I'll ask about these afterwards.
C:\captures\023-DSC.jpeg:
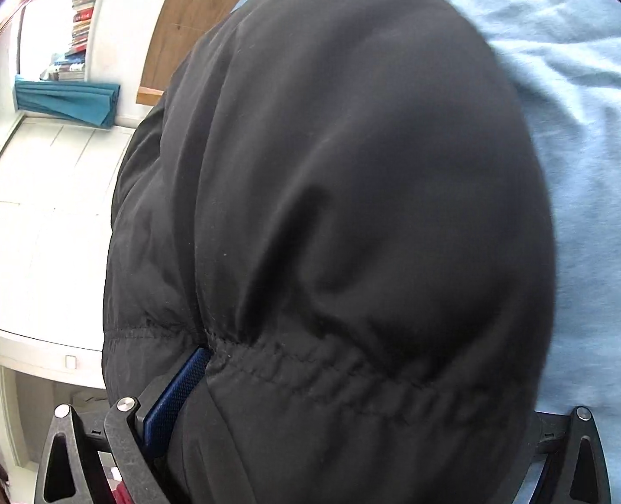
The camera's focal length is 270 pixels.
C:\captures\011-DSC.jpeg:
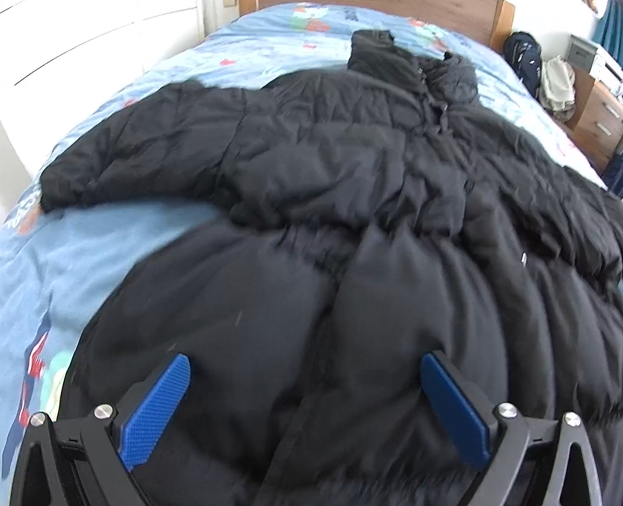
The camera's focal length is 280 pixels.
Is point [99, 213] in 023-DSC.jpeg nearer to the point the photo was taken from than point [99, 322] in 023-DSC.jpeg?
no
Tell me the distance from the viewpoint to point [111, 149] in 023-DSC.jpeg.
1.27 metres
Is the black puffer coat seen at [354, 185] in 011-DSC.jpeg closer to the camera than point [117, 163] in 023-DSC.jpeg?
yes
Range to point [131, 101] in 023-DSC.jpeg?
1.21 metres
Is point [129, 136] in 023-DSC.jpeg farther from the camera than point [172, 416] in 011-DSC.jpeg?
yes
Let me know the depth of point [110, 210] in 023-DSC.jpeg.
1.16 metres
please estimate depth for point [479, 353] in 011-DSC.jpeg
0.11 metres
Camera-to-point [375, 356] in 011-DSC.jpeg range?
0.11 metres
